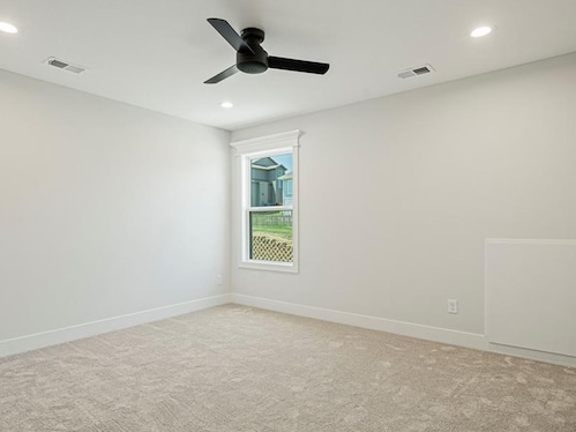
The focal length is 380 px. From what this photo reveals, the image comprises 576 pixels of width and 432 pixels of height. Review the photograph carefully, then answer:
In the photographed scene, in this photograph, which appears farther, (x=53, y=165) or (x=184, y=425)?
(x=53, y=165)

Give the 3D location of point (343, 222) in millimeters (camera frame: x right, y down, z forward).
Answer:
(646, 79, 4495)

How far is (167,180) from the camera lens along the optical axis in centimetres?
477

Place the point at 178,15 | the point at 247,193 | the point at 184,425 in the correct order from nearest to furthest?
1. the point at 184,425
2. the point at 178,15
3. the point at 247,193

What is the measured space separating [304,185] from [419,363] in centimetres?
249

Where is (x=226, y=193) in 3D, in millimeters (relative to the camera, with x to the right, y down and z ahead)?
(-912, -329, 5607)

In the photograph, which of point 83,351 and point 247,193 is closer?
point 83,351

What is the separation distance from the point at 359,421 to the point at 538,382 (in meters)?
1.52

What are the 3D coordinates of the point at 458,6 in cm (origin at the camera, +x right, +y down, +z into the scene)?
(109, -134, 252)

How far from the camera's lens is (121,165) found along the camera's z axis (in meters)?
4.27

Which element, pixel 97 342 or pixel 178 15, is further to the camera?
pixel 97 342

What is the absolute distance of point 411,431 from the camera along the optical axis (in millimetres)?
2132

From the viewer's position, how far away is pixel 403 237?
4053 millimetres

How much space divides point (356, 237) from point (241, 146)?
2.20m

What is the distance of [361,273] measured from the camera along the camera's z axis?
433 cm

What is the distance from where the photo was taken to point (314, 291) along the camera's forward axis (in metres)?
4.70

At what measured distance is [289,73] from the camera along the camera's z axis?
3.53 m

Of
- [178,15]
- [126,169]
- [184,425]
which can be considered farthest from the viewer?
[126,169]

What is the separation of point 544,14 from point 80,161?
414 cm

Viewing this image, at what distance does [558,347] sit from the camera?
3180 millimetres

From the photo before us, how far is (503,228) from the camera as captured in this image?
349cm

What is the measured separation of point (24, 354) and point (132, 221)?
168 centimetres

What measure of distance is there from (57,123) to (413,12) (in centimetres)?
334
